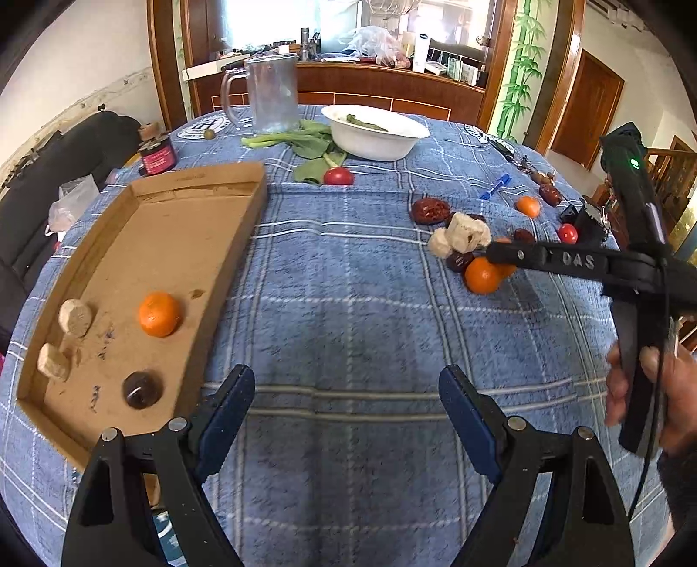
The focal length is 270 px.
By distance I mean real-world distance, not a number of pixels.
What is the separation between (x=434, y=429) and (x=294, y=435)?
8.7 centimetres

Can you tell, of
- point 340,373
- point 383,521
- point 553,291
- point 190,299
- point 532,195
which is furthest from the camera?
point 532,195

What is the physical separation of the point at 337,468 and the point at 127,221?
35.8 centimetres

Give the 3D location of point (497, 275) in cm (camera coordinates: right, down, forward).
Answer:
(12.3, -1.5, 19.4)

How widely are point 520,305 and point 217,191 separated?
33.7 centimetres

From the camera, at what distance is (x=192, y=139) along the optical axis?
1.291 ft

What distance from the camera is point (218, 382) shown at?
0.156 m

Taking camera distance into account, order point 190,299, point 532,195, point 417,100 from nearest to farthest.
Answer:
1. point 190,299
2. point 532,195
3. point 417,100

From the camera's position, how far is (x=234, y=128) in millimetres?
412

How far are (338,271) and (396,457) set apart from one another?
0.473ft

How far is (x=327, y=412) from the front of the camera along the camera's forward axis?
15.1 cm

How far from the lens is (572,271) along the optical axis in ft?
0.371

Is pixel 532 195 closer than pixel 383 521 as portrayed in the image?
No

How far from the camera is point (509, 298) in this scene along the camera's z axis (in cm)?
21.0

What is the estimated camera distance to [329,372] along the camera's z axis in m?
0.166

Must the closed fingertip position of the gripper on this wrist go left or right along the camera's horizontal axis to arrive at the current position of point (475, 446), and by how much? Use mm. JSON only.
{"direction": "right", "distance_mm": 43}

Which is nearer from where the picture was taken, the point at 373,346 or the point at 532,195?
the point at 373,346

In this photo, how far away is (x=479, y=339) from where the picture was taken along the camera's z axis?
18.5cm

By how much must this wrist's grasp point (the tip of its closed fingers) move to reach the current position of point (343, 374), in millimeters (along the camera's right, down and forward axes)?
(-2, 17, 35)

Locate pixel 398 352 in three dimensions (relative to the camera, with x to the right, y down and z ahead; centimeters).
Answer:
(3.5, 4.0, 17.7)

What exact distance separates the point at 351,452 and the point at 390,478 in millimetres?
28

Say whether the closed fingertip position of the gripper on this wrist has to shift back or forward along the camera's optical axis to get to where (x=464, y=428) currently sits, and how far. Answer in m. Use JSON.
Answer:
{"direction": "back", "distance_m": 0.049}

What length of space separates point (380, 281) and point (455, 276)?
0.225 ft

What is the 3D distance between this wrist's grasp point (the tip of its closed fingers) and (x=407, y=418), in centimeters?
6.0

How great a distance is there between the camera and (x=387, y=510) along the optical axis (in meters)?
0.116

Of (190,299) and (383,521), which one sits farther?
(190,299)

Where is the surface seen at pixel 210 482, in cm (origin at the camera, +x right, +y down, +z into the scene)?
(-8.3, 11.4, 11.6)
